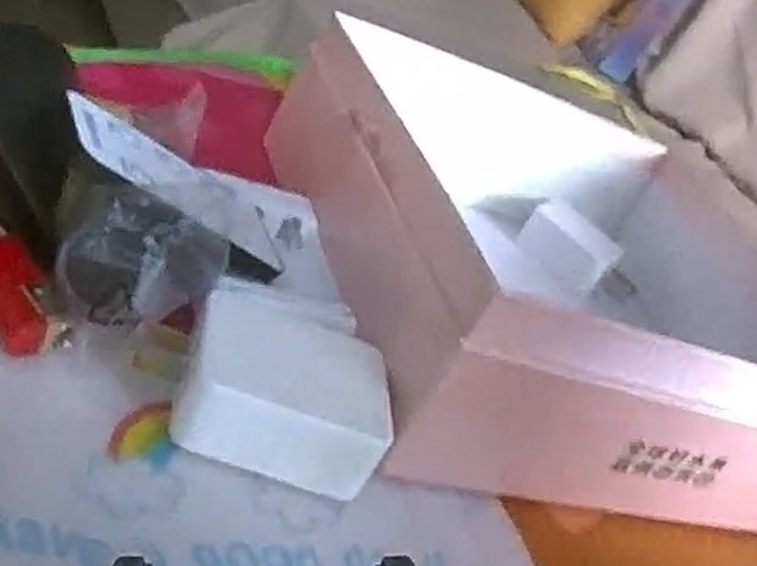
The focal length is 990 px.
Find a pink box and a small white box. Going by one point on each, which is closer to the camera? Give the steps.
Pink box: pixel (698, 396), depth ≈ 28.2 cm
Small white box: pixel (282, 396), depth ≈ 25.0 cm
Depths: 25.0 < 28.2
Closer to the camera: small white box
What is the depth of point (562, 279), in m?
0.42
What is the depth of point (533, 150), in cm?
44.3
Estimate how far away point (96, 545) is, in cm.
21.8
